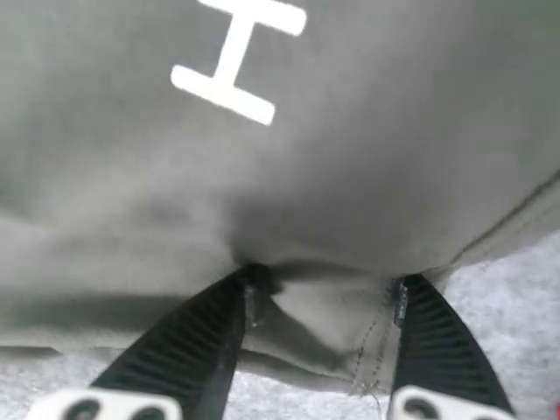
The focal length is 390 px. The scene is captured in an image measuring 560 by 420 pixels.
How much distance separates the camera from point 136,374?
0.083m

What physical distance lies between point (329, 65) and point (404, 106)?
20 mm

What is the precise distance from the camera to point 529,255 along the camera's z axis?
11.5 centimetres

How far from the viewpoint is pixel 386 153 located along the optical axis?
0.099 meters

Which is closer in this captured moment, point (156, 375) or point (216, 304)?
point (156, 375)

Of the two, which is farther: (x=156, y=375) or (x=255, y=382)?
(x=255, y=382)

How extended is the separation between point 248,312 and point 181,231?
32 millimetres

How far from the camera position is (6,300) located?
0.135 metres

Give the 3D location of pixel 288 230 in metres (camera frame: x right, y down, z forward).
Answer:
(0.000, 0.006, 0.116)

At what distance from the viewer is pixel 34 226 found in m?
0.120

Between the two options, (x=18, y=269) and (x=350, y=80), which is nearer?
(x=350, y=80)

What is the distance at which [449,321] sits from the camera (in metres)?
0.099

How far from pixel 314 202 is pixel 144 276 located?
6.3 centimetres

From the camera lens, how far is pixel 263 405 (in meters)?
0.188

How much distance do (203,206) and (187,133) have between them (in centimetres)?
2.2

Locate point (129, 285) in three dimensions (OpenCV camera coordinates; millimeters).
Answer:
(-54, 25, 133)

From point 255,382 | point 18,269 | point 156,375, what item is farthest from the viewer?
point 255,382

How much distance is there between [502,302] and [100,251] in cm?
13.2

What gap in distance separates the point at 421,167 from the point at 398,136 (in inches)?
0.43

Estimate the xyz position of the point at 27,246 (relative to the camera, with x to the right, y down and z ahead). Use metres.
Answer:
(-0.082, 0.011, 0.124)

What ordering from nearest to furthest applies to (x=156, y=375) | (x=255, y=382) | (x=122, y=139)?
(x=156, y=375) → (x=122, y=139) → (x=255, y=382)

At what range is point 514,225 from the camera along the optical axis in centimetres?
10.6

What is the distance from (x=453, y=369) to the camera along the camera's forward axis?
8.5 centimetres
